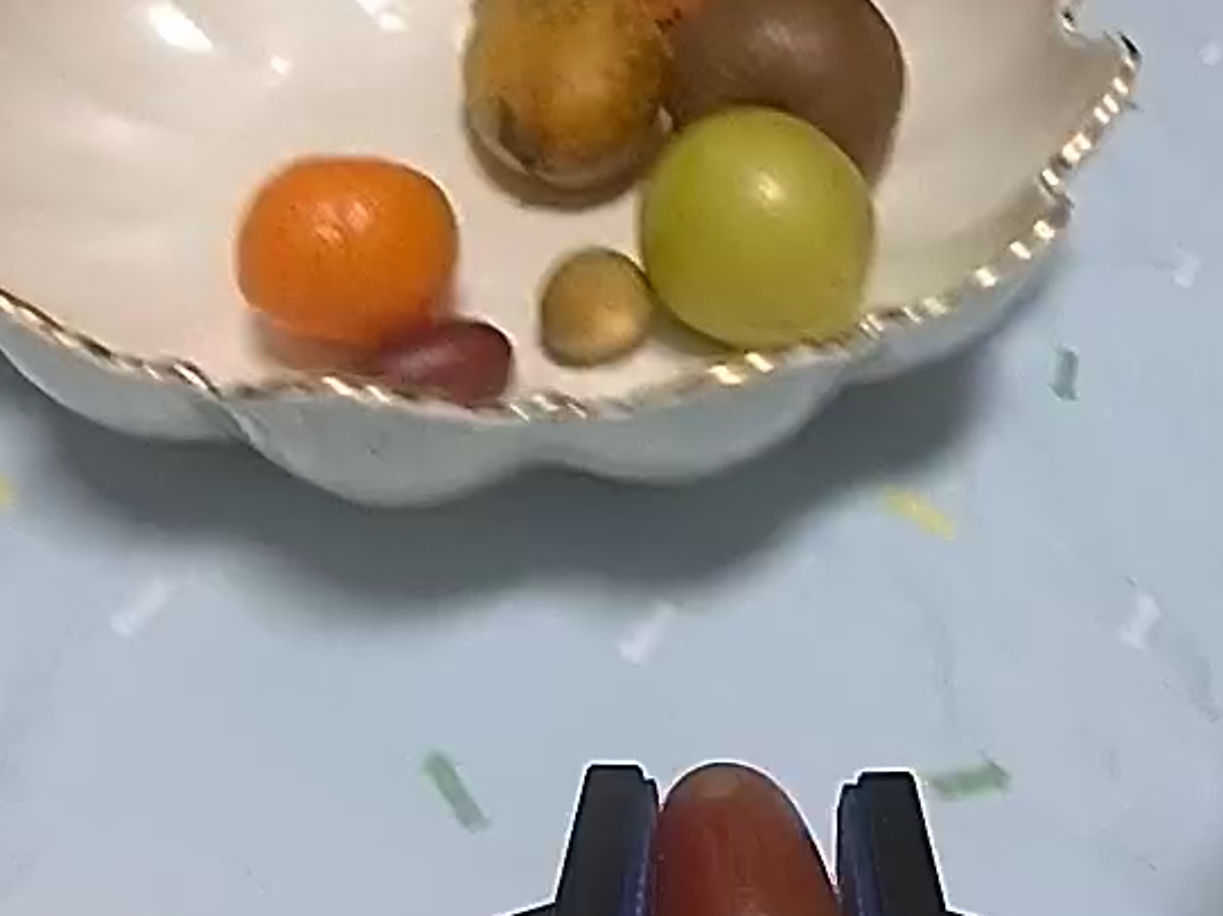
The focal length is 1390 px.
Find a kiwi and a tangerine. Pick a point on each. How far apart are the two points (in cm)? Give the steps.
Kiwi: at (793, 41), depth ≈ 29.3 cm
Tangerine: at (341, 244), depth ≈ 25.4 cm
Difference across the image ≈ 10.1 cm
Depth difference = 29.3 - 25.4 = 3.9 cm
Total distance = sqrt(difference across the image^2 + depth difference^2) = sqrt(10.1^2 + 3.9^2) = 10.8 cm
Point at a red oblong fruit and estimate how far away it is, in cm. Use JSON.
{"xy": [743, 905], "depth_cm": 11.4}
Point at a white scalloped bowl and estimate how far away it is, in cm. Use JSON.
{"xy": [154, 21], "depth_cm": 33.4}
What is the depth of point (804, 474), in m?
0.28
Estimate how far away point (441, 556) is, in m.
0.26
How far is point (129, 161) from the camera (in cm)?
31.1
